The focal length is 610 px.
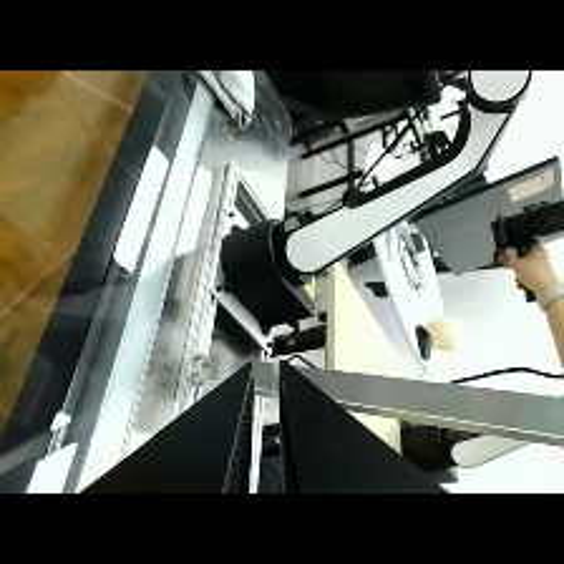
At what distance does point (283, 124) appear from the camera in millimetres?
1149

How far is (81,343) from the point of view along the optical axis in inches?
20.69

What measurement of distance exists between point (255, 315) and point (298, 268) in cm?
10.4

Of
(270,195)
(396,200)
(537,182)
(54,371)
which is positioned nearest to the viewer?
(54,371)

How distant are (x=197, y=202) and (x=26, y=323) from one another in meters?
0.34

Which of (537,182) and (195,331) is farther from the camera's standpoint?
(537,182)

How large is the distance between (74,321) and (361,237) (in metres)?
0.34

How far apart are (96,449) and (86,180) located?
0.837ft

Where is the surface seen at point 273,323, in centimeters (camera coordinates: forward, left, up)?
(79.2, -1.3, -4.2)

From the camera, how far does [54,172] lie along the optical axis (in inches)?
21.49

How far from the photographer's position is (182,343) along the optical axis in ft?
2.16

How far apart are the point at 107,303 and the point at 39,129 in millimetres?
167

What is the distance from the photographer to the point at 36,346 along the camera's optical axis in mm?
480

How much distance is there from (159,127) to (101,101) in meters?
0.10

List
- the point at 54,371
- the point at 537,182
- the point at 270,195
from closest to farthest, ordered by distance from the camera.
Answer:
1. the point at 54,371
2. the point at 270,195
3. the point at 537,182

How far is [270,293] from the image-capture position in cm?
74.6

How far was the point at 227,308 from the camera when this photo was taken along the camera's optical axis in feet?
2.40

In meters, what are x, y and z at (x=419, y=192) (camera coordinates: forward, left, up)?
(0.671, -0.173, 0.110)

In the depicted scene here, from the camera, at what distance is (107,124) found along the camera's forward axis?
2.087 ft

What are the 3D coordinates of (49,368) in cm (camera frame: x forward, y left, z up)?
(48.6, 17.2, -6.2)

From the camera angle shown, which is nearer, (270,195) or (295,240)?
(295,240)

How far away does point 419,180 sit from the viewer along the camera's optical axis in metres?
0.67

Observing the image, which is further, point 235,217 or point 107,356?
point 235,217
